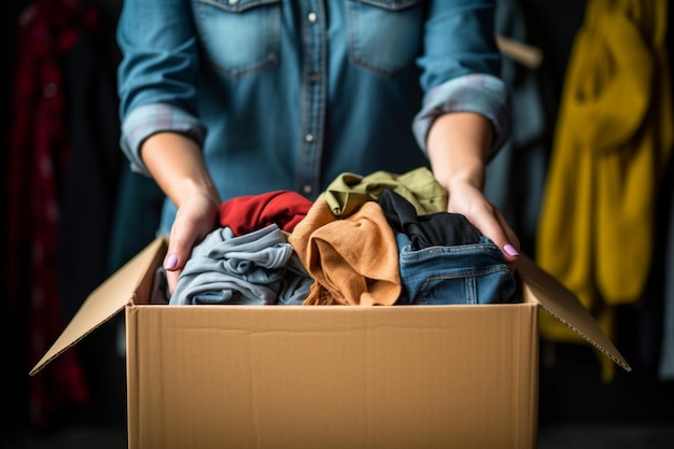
[request] The rolled-up sleeve at [467, 100] width? Use m. Reply in plain English.
[reply] The real width of the rolled-up sleeve at [467, 100] is roughly 0.14 metres.
[request] How much length does the pile of clothing have? Use m. Reply in plain English.
[reply] Measured end to end, the pile of clothing is approximately 0.37 metres.
[request] distance from camera to the pile of clothing? Use m. Reply in plain English.
[reply] The distance from the camera to the pile of clothing is 1.25 metres.
[request] What's the as-the-crow-flies distance from the open box flap at [103, 303] to the pile of clothing at [342, 251]? Use m. Reply in plain English.
[reply] The segment joining the open box flap at [103, 303] and the pile of clothing at [342, 251] has a length of 0.27 metres.
